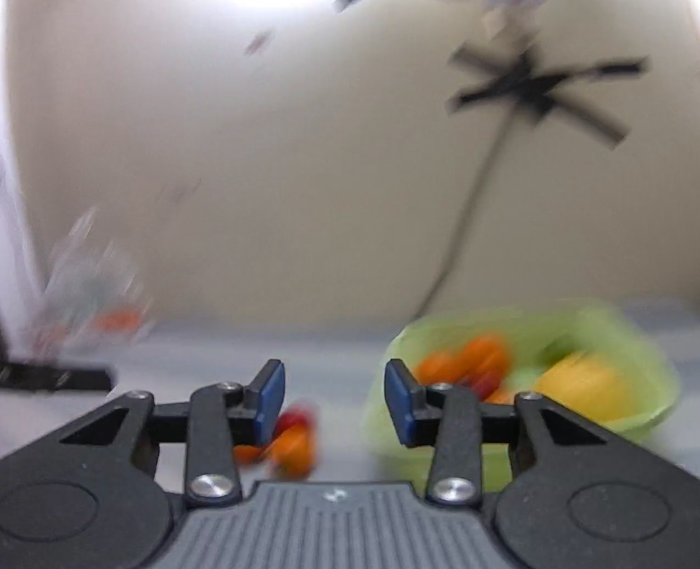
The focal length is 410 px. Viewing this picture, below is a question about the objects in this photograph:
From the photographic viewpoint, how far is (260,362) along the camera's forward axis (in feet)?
1.46

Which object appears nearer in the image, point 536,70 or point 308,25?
point 536,70

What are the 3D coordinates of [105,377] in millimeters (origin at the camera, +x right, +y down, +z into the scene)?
(-151, 58, 218)

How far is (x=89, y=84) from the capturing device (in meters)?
0.57

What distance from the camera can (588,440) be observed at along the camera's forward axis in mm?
69

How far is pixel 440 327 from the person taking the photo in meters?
0.33

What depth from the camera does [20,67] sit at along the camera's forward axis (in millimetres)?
631

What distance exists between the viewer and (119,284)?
614mm

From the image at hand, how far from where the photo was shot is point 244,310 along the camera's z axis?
0.59 metres

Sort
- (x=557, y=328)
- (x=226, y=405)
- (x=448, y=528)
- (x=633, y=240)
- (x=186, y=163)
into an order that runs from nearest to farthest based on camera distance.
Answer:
(x=448, y=528) < (x=226, y=405) < (x=557, y=328) < (x=633, y=240) < (x=186, y=163)

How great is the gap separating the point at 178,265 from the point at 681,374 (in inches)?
25.80

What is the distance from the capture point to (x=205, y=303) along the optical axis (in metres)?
0.62

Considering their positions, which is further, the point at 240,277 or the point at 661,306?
the point at 240,277

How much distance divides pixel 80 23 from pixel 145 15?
20.2 centimetres

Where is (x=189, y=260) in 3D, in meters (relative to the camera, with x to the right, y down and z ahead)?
(-0.249, -0.037, 0.602)

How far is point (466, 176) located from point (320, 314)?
0.26 m

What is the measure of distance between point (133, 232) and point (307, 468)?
556mm

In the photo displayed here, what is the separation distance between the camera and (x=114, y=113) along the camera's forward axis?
571 millimetres

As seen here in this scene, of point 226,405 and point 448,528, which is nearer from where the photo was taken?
point 448,528

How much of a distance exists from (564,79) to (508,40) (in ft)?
0.25

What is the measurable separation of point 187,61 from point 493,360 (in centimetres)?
55.4

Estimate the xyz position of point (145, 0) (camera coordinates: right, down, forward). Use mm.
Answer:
(-329, -462, 488)

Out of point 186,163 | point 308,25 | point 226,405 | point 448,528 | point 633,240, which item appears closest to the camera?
point 448,528
